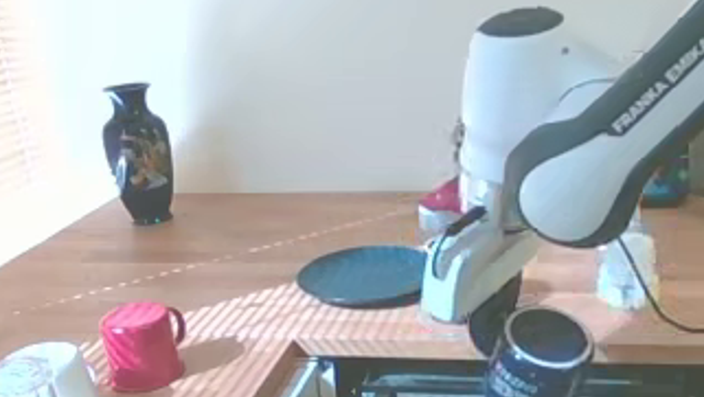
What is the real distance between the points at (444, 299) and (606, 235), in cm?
18.4
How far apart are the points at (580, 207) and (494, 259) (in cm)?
19.1
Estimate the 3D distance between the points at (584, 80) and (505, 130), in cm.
7.3
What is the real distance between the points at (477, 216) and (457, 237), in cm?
2.9
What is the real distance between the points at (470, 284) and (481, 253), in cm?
3.0
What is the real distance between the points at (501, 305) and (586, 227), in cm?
26.4
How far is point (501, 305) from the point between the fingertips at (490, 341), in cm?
5.0
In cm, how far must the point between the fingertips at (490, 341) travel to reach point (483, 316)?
5.2
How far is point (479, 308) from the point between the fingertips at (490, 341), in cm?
6.2
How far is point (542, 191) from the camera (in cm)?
62.0
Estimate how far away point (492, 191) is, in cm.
74.6
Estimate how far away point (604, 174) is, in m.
0.599
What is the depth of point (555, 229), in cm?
63.2
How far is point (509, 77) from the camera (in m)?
0.681
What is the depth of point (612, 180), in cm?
60.0
